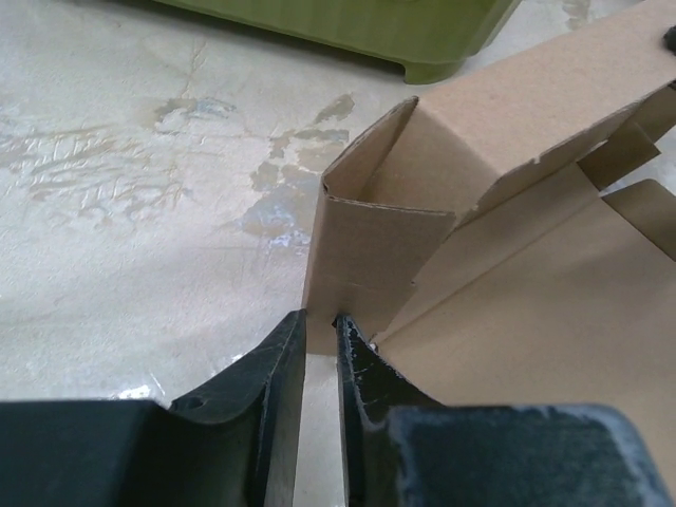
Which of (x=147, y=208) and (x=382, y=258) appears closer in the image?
(x=382, y=258)

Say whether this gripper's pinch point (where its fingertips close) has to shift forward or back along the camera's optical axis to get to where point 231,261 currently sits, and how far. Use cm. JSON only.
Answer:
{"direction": "forward", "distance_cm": 5.8}

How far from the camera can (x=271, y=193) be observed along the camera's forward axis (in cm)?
22.5

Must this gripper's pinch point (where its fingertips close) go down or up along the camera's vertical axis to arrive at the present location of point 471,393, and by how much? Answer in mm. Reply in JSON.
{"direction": "down", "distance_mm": 43}

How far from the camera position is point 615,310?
23.6cm

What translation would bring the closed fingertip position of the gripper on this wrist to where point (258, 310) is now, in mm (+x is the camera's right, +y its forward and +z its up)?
(-34, 51, -1)

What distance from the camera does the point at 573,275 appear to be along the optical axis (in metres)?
0.240

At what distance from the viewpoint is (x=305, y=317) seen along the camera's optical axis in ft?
0.472

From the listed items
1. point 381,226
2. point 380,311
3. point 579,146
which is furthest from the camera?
point 579,146

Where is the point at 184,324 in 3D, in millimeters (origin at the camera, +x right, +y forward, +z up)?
(-74, 189, -31)

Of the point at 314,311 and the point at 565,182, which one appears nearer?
the point at 314,311

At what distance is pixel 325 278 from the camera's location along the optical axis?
12.6cm

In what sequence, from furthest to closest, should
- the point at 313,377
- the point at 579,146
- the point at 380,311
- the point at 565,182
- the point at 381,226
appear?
1. the point at 565,182
2. the point at 579,146
3. the point at 313,377
4. the point at 380,311
5. the point at 381,226

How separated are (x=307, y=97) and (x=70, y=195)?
0.143 m

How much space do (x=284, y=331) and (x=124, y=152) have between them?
0.511 ft

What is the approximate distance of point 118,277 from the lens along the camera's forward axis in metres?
0.192

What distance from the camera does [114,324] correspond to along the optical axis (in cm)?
18.3

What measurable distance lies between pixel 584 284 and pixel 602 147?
0.297ft

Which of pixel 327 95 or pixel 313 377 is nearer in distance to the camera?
pixel 313 377

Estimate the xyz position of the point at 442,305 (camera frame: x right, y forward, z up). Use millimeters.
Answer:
(51, 217, -26)

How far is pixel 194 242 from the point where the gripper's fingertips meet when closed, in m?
0.094

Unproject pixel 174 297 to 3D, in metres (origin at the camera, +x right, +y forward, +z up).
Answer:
(-0.080, 0.193, -0.019)

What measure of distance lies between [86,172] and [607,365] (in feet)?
0.964

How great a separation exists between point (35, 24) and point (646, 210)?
388 mm

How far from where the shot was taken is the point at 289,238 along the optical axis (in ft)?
0.712

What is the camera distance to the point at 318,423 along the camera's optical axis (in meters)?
0.185

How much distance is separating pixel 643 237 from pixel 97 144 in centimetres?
32.8
